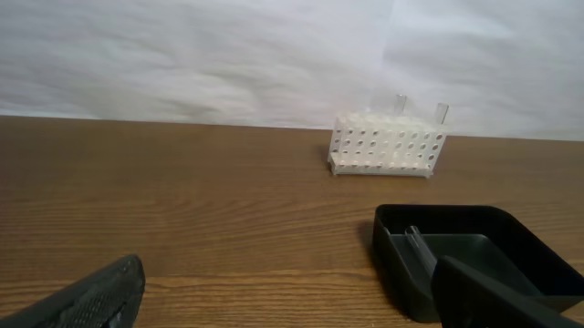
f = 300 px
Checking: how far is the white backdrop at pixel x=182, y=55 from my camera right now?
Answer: ~55.1 centimeters.
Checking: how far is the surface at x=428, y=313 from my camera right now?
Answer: ~26.9 centimeters.
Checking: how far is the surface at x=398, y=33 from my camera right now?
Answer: ~57.5 centimeters.
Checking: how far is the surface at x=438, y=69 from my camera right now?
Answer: ~62.3 centimeters.
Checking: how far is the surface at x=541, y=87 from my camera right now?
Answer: ~67.5 centimeters.
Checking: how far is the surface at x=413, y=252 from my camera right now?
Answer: ~35.5 centimeters.
